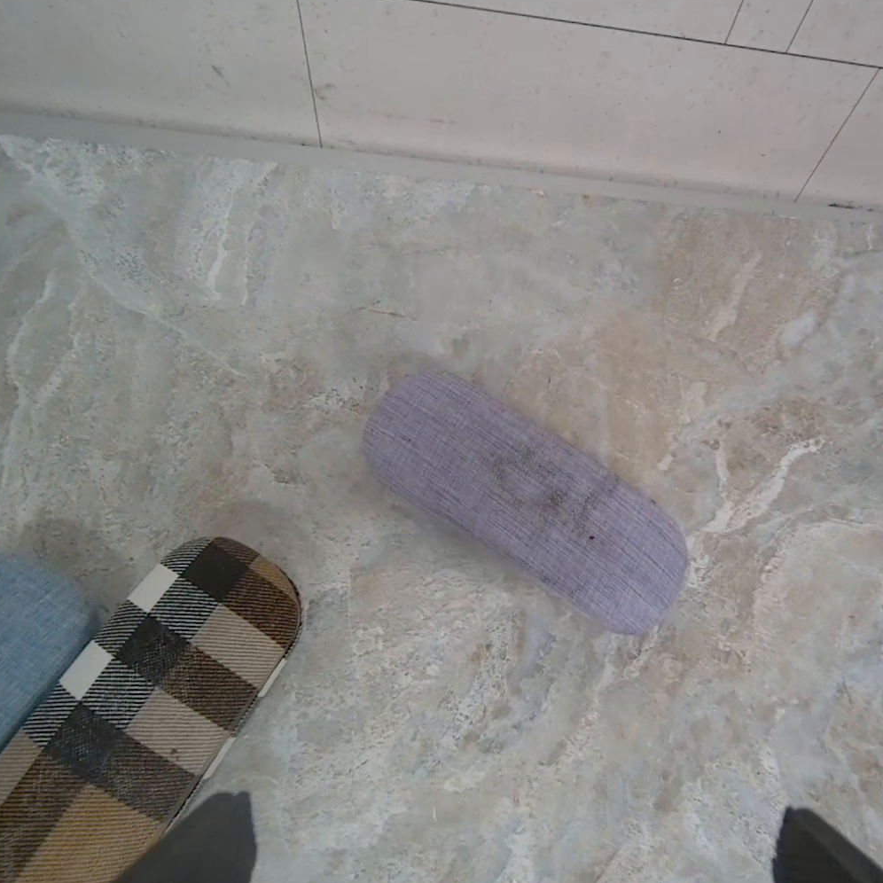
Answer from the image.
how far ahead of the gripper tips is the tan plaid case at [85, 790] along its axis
Projected onto the approach axis, the distance from the fingertips to the tan plaid case comes to 0.070 m.
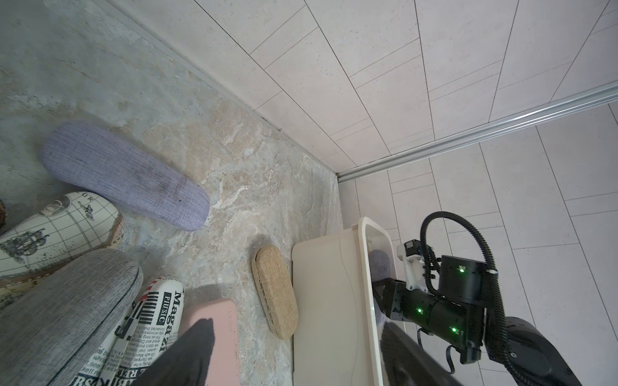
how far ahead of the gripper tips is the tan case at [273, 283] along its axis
Projected onto the approach axis, the distance from the fingertips to the tan case at [273, 283] comes to 0.204 m.
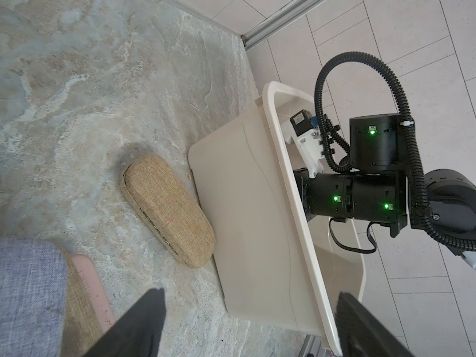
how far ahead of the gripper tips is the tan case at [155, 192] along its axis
Projected onto the approach axis, the distance from the fingertips to the tan case comes to 0.177 m.
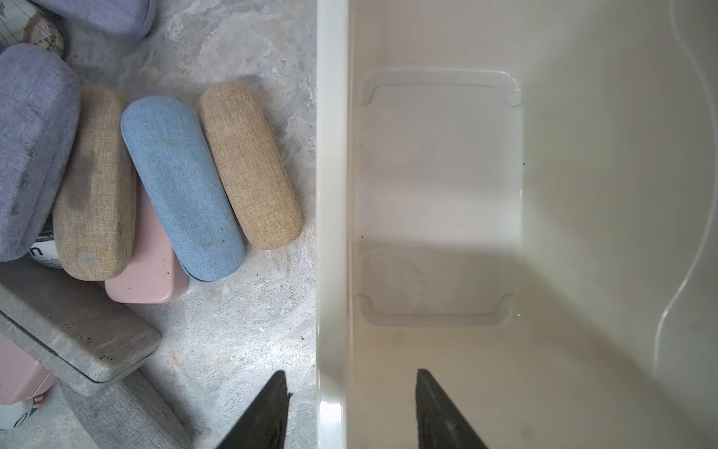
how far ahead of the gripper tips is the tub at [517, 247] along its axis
Projected onto the approach axis, the distance from the fingertips to the tub comes to 0.189 m.
